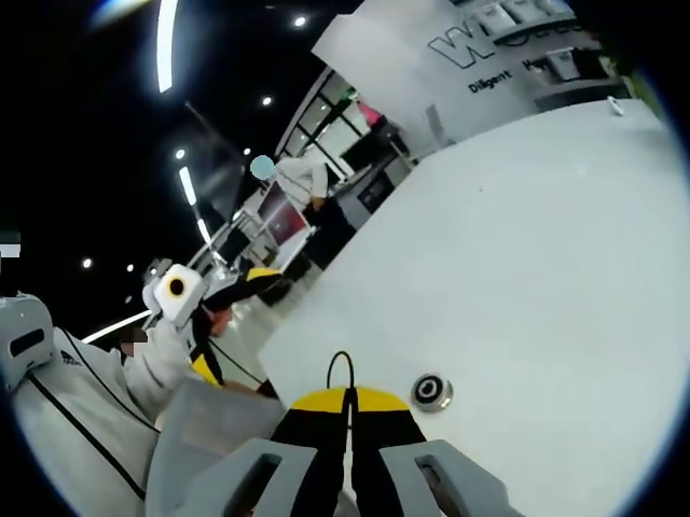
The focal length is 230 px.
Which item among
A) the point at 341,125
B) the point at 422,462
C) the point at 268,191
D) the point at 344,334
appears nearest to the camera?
the point at 422,462

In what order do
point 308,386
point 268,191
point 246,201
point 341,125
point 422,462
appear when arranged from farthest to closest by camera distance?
point 246,201 > point 341,125 > point 268,191 > point 308,386 > point 422,462

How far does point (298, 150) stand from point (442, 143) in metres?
3.608

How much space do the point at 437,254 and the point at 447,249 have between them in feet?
0.075

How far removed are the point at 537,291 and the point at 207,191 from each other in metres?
1.168

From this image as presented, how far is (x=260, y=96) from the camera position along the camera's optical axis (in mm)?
2470

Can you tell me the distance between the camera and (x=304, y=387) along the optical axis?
36.2 cm

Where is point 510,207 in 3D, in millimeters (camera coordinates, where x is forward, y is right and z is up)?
(317, 290, 121)

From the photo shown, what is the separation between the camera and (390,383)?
0.832 feet

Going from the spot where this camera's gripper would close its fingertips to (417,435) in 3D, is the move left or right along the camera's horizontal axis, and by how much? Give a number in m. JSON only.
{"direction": "right", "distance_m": 0.020}

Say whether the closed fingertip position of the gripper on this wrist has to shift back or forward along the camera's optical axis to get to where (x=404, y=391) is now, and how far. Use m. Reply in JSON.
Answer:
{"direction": "forward", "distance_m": 0.107}

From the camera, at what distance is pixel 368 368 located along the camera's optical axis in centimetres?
30.1

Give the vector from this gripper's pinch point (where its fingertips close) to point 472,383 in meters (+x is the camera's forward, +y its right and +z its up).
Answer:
(0.056, 0.120, -0.046)

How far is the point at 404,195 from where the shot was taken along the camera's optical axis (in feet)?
2.563

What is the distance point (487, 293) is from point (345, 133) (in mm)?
4035

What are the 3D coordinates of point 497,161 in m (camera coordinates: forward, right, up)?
(0.465, 0.411, 0.313)

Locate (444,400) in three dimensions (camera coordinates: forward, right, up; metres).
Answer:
(0.185, 0.095, -0.123)

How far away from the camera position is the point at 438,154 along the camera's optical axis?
932mm

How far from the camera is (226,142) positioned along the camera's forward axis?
0.521 meters

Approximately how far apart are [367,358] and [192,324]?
252 millimetres

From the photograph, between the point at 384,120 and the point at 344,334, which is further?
the point at 384,120

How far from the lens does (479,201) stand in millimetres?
402

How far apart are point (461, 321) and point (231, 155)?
706mm

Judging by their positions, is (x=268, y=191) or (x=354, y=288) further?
(x=268, y=191)

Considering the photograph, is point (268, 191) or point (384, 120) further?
point (384, 120)

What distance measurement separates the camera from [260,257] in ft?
15.635

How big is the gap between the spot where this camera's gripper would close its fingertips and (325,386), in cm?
23.8
